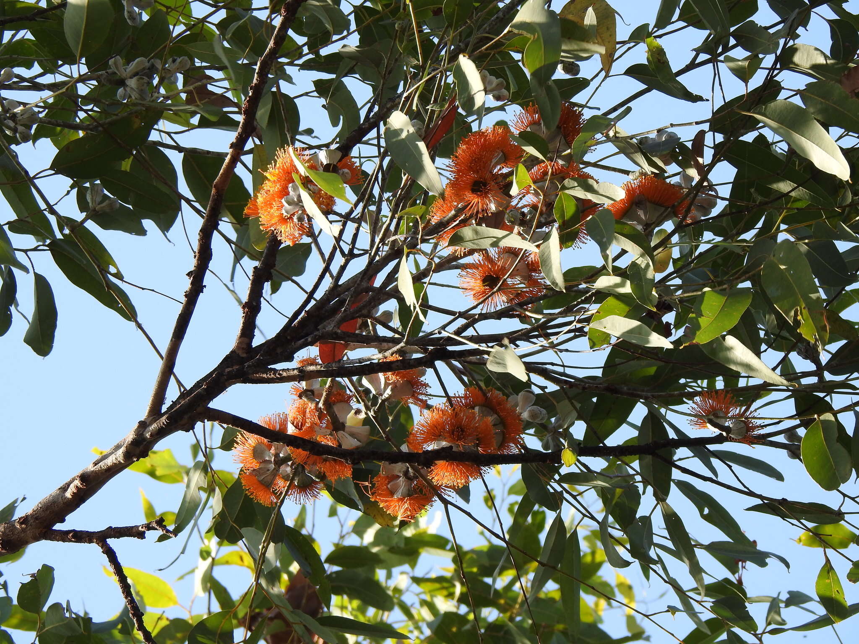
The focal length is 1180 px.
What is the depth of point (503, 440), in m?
1.261
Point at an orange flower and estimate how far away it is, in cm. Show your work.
Location: (289, 198)
Edge pixels: (263, 229), (345, 157)
Size in the image = sqrt((345 - 263)^2 + (229 - 157)^2) = 109 px
Actual size ≈ 10.9 cm
Distance from the camera = focal length * actual size / size in the image = 1180 * 10.9 / 109 = 118.0 cm
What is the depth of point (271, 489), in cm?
134.6
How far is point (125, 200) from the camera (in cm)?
138.1
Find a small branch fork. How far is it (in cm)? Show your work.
Location: (446, 451)
Edge pixels: (202, 412), (722, 442)
Size in the image = sqrt((722 - 202)^2 + (442 - 412)^2) = 521 px
Actual size ≈ 52.5 cm
Distance from the camera = focal length * actual size / size in the image = 1180 * 52.5 / 521 = 118.9 cm
